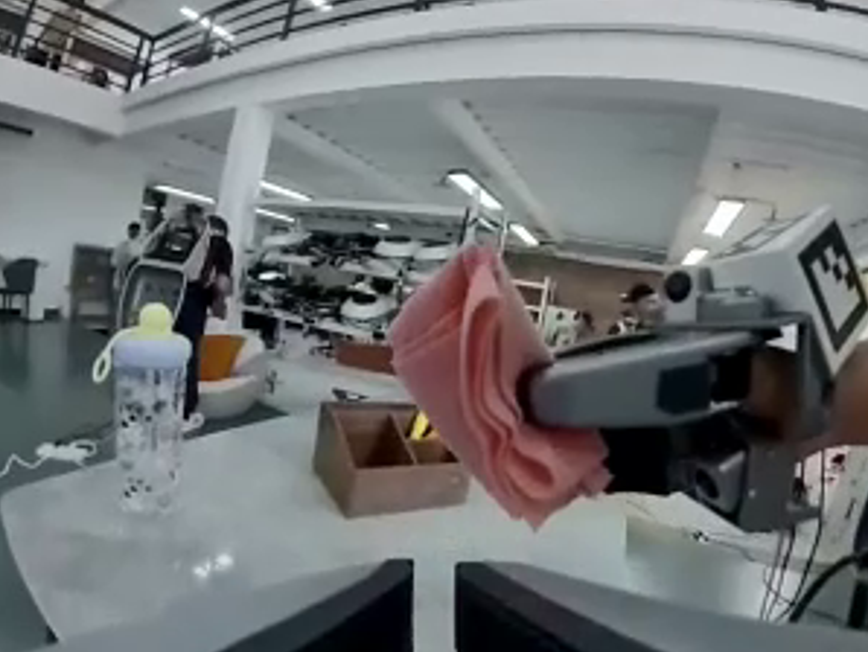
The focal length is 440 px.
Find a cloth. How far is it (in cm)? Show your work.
Position in the image: (484, 391)
Opposite edges: (428, 279), (557, 510)
Size in pixels = √((557 − 428)² + (510 − 279)²) = 265 px
Physical size ≈ 10.4 cm
Distance = focal length × physical size ÷ size in pixels = 440 × 10.4 ÷ 265 = 17.3 cm
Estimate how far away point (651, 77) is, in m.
1.893
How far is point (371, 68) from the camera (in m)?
2.609
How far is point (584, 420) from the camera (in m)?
0.166
